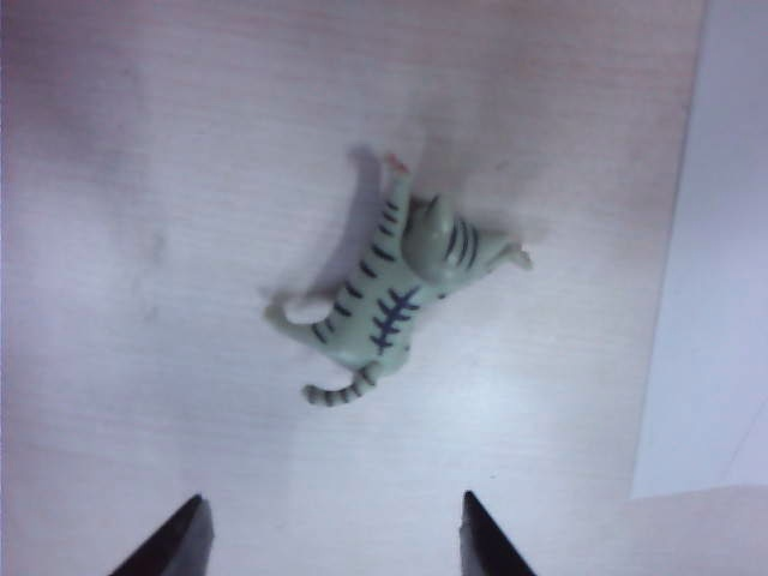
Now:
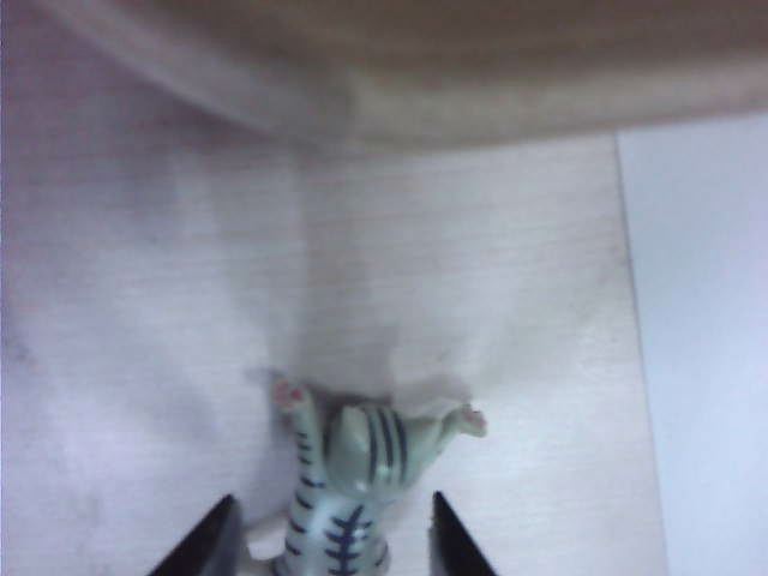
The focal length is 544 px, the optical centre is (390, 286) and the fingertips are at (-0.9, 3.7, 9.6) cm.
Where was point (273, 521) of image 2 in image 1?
[316, 298]
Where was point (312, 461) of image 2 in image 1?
[393, 233]
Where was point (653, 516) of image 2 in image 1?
[641, 364]
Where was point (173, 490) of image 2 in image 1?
[236, 245]
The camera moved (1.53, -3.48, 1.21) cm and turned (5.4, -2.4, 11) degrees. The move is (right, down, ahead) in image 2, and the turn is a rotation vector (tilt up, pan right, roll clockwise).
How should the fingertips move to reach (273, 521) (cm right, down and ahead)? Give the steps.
Match in image 1: (316, 298)
Lens distortion: small
Without the rotation = (316, 298) rotated by (-5.4, 2.4, -11) degrees = (347, 361)
Parallax in y = 361 - 521 = -160 px
Pixels from centre = 361 - 286 = 75 px
Depth = (focal length × move down - pixels from centre × move ahead) / parallax = (544 × (-3.48) - 75 × 1.21) / (-160) = (-1893.12 - 90.75) / (-160) = -1983.87 / (-160) = 12.4 cm
Right of the camera = (x - centre x) × depth / focal length = (273 - 390) × 12.4 / 544 = -2.7 cm
Down from the camera = (y - centre y) × depth / focal length = (521 - 286) × 12.4 / 544 = 5.4 cm
From the fingertips = (right, down, depth) - fingertips = (-2.7, 5.4, 12.4) - (-0.9, 3.7, 9.6) = (-1.8, 1.7, 2.8) cm
Between the fingers? no
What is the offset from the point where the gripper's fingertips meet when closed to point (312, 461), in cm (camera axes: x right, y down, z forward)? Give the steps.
Match in image 1: (393, 233)
Lens distortion: small
Without the rotation = (393, 233) rotated by (-5.4, 2.4, -11) degrees = (410, 282)
Parallax in y = 282 - 461 = -179 px
Pixels from centre = 282 - 286 = -4 px
Depth = (focal length × move down - pixels from centre × move ahead) / parallax = (544 × (-3.48) - (-4) × 1.21) / (-179) = (-1893.12 - (-4.84)) / (-179) = -1888.28 / (-179) = 10.5 cm
Right of the camera = (x - centre x) × depth / focal length = (312 - 390) × 10.5 / 544 = -1.5 cm
Down from the camera = (y - centre y) × depth / focal length = (461 - 286) × 10.5 / 544 = 3.4 cm
From the fingertips = (right, down, depth) - fingertips = (-1.5, 3.4, 10.5) - (-0.9, 3.7, 9.6) = (-0.6, -0.3, 0.9) cm
Between the fingers? maybe
